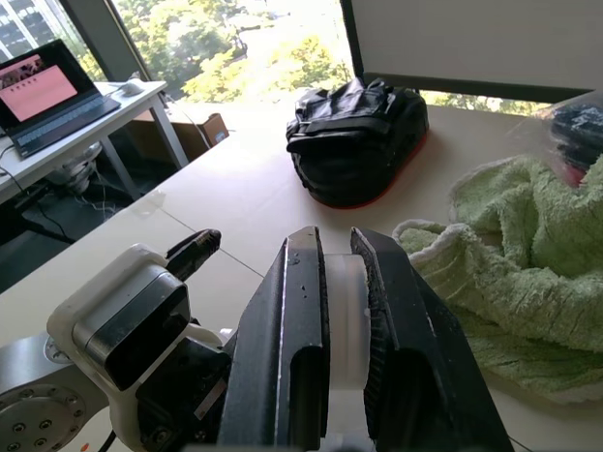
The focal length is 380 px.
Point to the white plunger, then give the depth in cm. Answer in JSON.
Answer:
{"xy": [344, 319], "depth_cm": 7.6}

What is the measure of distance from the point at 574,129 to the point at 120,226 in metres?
0.652

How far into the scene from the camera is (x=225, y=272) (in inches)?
19.22

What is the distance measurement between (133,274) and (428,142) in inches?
19.51

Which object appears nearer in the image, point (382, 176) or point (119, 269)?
point (119, 269)

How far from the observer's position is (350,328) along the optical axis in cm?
7.5

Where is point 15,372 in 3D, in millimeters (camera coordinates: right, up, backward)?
(-144, -74, -196)

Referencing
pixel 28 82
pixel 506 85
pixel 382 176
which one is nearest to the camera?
pixel 382 176

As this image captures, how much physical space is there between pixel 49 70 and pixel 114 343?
118.4cm

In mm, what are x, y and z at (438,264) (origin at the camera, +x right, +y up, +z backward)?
(106, -30, -308)

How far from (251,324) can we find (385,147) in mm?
446

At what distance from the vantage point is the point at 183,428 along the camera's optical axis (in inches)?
7.01

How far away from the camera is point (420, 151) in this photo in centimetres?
55.2

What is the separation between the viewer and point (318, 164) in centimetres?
49.3

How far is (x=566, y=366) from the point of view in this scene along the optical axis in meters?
0.273

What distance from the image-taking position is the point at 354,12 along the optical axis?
0.743m

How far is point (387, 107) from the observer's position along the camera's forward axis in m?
0.503

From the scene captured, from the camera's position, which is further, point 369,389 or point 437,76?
point 437,76
